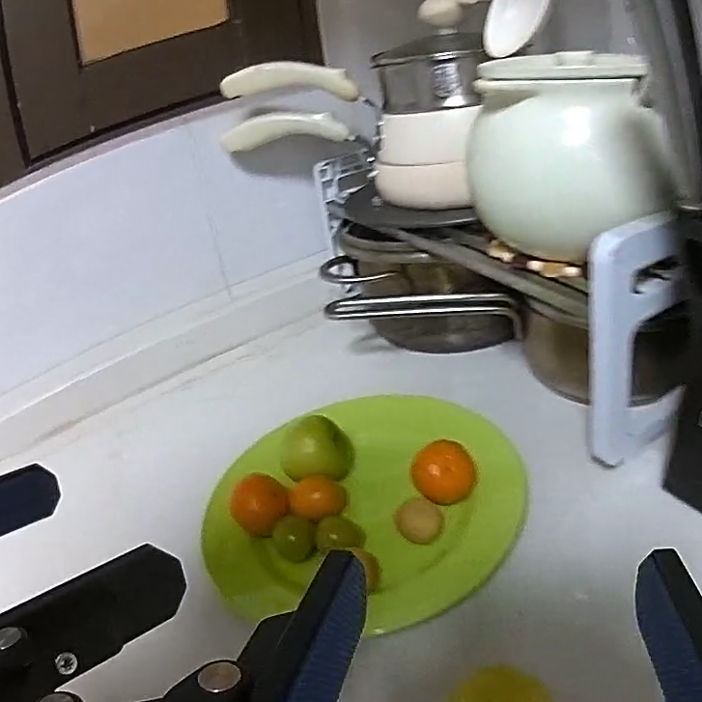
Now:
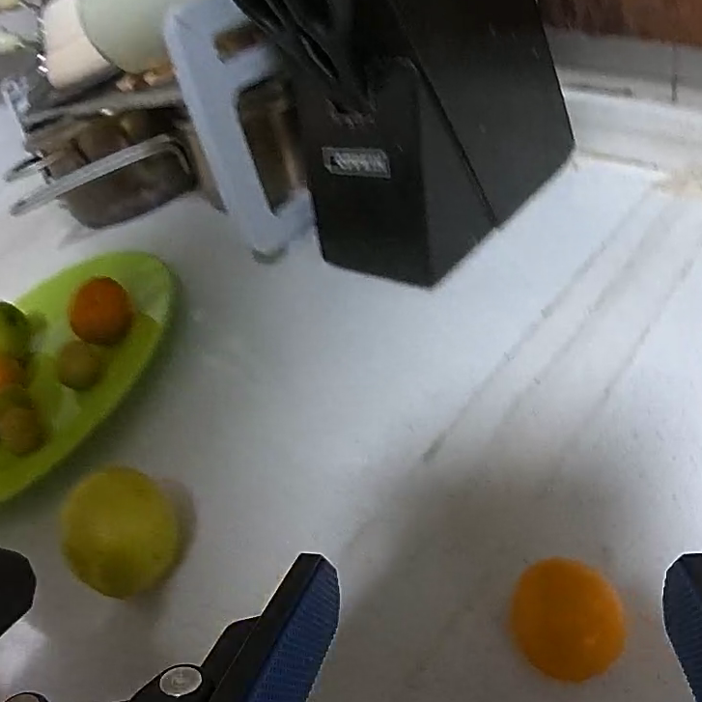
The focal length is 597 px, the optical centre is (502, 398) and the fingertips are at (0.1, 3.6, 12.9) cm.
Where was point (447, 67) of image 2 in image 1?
out of view
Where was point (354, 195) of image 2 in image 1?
out of view
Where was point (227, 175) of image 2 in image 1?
[606, 397]
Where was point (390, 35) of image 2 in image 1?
out of view
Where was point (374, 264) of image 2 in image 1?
out of view
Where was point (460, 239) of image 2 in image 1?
out of view
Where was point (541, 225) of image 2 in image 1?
out of view
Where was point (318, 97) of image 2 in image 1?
out of view
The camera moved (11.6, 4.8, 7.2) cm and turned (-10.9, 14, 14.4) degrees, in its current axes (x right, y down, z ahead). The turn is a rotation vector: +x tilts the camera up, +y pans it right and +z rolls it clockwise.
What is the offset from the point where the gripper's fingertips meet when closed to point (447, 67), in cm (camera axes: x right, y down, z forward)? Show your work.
Same point in image 1: out of view, so can't triangulate
Depth by eye: about 24.1 cm
Right of the camera: about -2.5 cm
Down from the camera: about -15.1 cm
From the fingertips = (right, down, depth) - fingertips = (-2.5, -15.1, 24.1) - (0.1, 3.6, 12.9) = (-2.6, -18.7, 11.2) cm
Between the fingers? no
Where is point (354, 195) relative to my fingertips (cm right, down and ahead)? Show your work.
Same point in image 1: out of view, so can't triangulate
Depth by eye: about 28.5 cm
Right of the camera: about -7.5 cm
Down from the camera: about -10.4 cm
From the fingertips = (right, down, depth) - fingertips = (-7.5, -10.4, 28.5) - (0.1, 3.6, 12.9) = (-7.6, -14.0, 15.6) cm
Between the fingers? no
